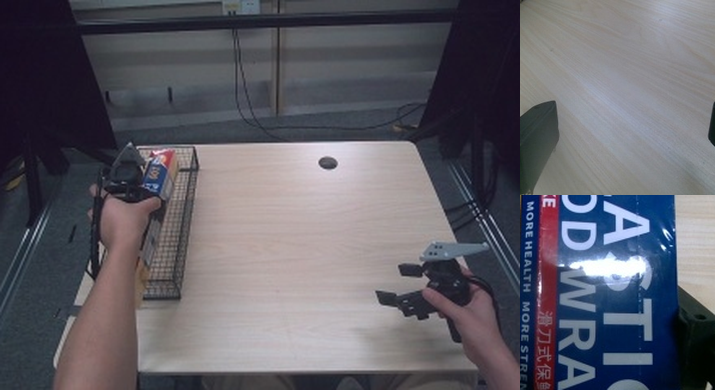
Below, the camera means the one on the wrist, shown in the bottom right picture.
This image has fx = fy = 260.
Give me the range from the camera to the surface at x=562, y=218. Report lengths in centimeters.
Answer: 7.5 cm
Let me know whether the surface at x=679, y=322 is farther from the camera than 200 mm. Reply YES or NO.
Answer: NO
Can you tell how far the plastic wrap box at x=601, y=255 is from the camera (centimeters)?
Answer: 7.8 cm
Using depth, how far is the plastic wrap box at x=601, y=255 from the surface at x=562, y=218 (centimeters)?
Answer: 1.6 cm
